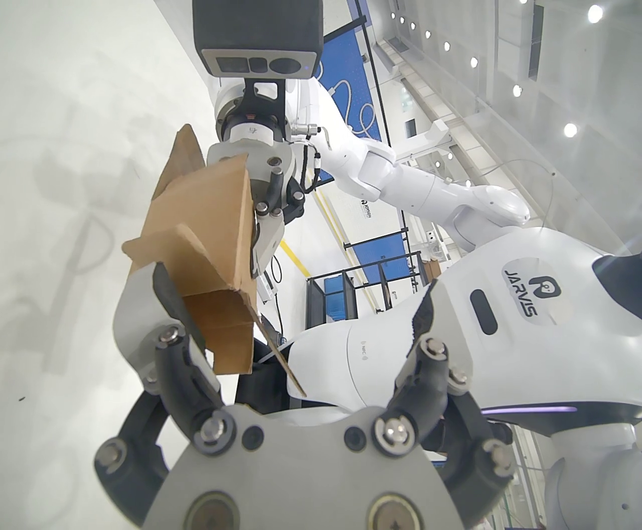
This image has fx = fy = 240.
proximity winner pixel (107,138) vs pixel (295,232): pixel (107,138)
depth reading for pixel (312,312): 2.24 m
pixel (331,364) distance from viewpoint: 0.52 m
